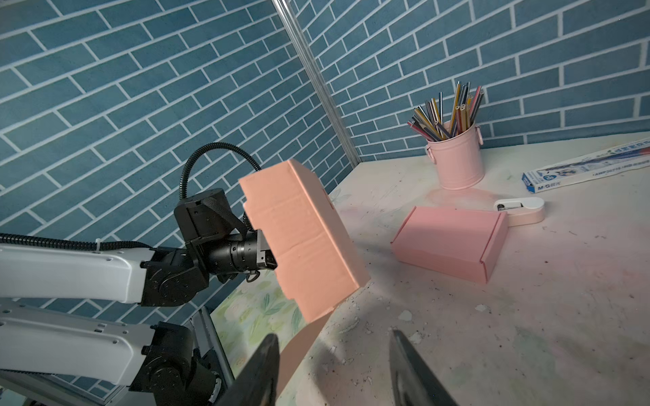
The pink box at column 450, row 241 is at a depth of 36 cm.
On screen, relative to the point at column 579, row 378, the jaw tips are higher.
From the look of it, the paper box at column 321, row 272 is 13 cm from the camera.
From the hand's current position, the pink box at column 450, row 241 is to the right.
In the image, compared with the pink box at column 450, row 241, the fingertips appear lower.
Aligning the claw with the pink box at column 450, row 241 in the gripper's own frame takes 19 cm right and 11 cm down.
